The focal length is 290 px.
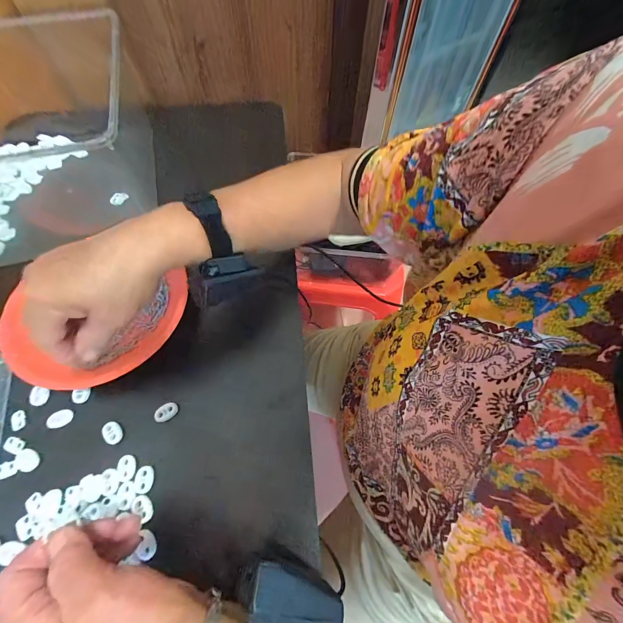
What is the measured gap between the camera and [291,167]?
287 millimetres

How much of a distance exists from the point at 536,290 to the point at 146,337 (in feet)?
1.195

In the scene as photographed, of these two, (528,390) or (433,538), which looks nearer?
(528,390)

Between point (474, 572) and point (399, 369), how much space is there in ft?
0.444

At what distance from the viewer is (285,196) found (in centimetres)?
28.2

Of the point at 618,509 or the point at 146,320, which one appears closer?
the point at 618,509

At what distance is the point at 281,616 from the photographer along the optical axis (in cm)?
17.9

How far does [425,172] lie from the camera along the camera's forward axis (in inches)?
8.63

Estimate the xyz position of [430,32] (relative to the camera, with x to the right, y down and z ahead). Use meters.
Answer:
(0.256, -0.598, 0.616)

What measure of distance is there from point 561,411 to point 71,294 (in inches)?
12.26

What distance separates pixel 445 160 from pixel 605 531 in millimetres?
228

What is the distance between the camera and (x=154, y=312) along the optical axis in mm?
347

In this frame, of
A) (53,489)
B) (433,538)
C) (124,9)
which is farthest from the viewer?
(124,9)

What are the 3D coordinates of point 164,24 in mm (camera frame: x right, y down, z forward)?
(-245, -476, 477)

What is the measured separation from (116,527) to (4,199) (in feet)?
1.613

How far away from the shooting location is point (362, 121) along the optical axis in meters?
0.806

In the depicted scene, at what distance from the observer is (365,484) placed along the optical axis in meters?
0.336

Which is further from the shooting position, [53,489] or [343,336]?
[343,336]

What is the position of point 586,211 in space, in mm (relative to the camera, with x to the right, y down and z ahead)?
(140, -51, 146)

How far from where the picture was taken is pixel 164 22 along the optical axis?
0.474 m

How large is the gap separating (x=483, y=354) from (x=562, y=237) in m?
0.079

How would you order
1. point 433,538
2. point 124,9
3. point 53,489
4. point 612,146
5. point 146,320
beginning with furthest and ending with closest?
point 124,9, point 146,320, point 53,489, point 433,538, point 612,146

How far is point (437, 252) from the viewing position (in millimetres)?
249
